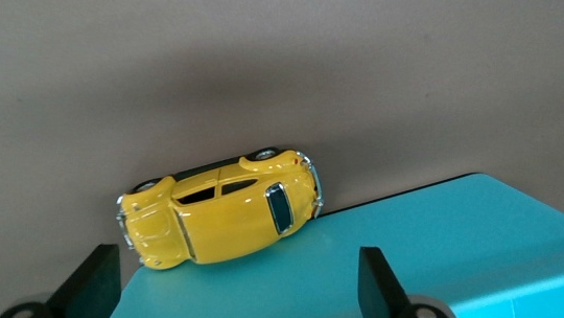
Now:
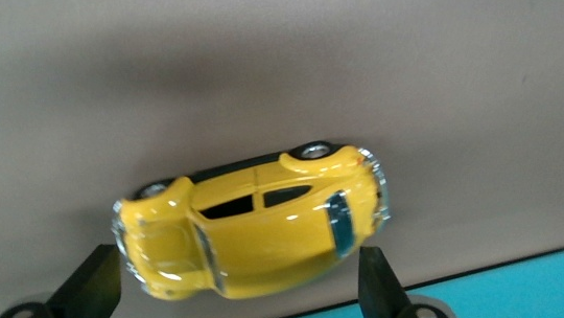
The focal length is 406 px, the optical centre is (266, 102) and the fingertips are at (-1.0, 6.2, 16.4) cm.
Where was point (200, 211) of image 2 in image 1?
[177, 199]
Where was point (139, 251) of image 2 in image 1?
[135, 231]
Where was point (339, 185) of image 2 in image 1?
[279, 179]
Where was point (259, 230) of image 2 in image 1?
[218, 213]
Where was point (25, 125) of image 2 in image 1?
[53, 139]
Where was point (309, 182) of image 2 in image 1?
[256, 177]
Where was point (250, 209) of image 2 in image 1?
[211, 196]
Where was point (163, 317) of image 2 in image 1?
[156, 281]
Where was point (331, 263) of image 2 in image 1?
[275, 237]
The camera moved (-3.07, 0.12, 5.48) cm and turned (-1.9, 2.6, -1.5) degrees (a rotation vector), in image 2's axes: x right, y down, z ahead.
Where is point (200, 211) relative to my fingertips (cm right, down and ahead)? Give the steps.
In image 1: (177, 199)
Lens distortion: small
Corrected for the turn = (177, 199) rotated by (1.9, -2.6, 1.5) degrees = (156, 183)
Parallax in x = 156 - 200 = -44 px
Pixels from centre = 156 - 266 = -110 px
Depth = (focal length * move right - pixels from centre * move ahead) / parallax = (406 * (-3.07) - (-110) * 5.48) / (-44) = (-1246.42 - (-602.8)) / (-44) = -643.62 / (-44) = 14.6 cm
Right of the camera = (x - centre x) * depth / focal length = (200 - 266) * 14.6 / 406 = -2.4 cm
Down from the camera = (y - centre y) * depth / focal length = (211 - 102) * 14.6 / 406 = 3.9 cm
From the fingertips = (right, down, depth) - fingertips = (-2.4, 3.9, 14.6) - (-1.0, 6.2, 16.4) = (-1.4, -2.3, -1.8) cm
If I closed now, would that point be between the fingertips? no
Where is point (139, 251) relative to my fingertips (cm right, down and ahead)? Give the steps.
In image 1: (135, 231)
Lens distortion: small
Corrected for the turn = (135, 231) rotated by (1.9, -2.6, 1.5) degrees = (113, 215)
Parallax in y = 215 - 251 = -36 px
Pixels from centre = 215 - 102 = 113 px
Depth = (focal length * move down - pixels from centre * move ahead) / parallax = (406 * 0.12 - 113 * 5.48) / (-36) = (48.72 - 619.24) / (-36) = -570.52 / (-36) = 15.8 cm
Right of the camera = (x - centre x) * depth / focal length = (139 - 266) * 15.8 / 406 = -4.9 cm
Down from the camera = (y - centre y) * depth / focal length = (251 - 102) * 15.8 / 406 = 5.8 cm
From the fingertips = (right, down, depth) - fingertips = (-4.9, 5.8, 15.8) - (-1.0, 6.2, 16.4) = (-3.9, -0.4, -0.6) cm
If I closed now, would that point be between the fingertips? maybe
